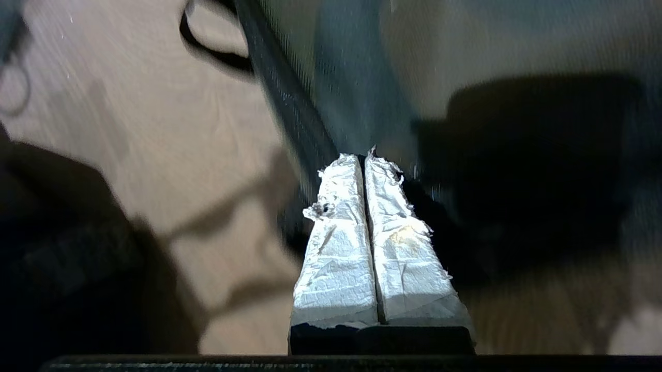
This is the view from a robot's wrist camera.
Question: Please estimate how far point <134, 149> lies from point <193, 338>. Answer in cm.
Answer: around 24.9 centimetres

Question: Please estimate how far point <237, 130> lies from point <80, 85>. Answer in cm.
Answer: around 23.7 centimetres

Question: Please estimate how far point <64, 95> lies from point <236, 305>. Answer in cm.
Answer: around 34.6 centimetres

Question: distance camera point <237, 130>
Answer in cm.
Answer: around 33.3 centimetres

